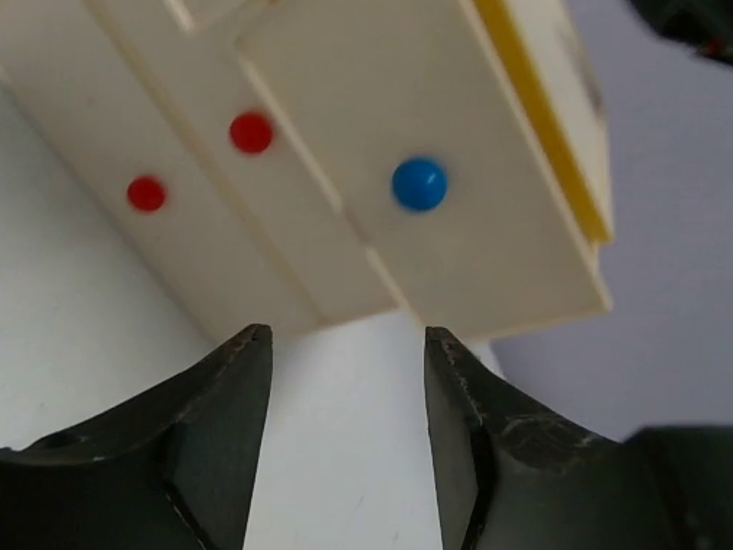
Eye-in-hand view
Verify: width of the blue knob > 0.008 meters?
Yes
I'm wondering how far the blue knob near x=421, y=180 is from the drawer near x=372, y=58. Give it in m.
0.042 meters
